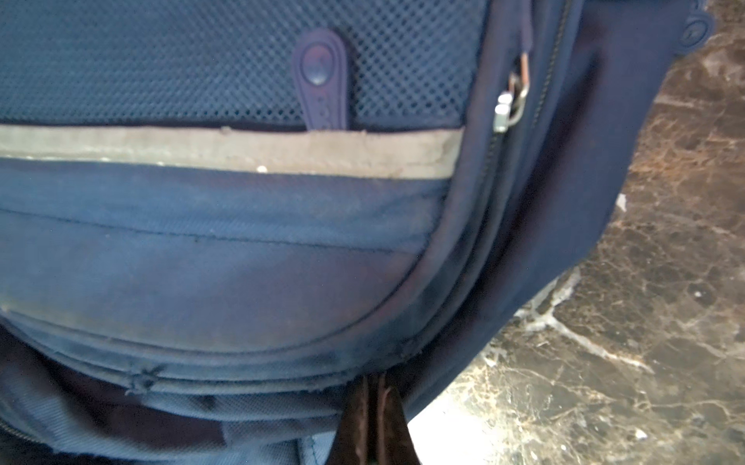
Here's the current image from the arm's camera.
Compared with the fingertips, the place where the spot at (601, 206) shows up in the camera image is higher.
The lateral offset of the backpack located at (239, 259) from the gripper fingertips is 36 millimetres to the left.
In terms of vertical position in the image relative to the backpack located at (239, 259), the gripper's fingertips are further down.
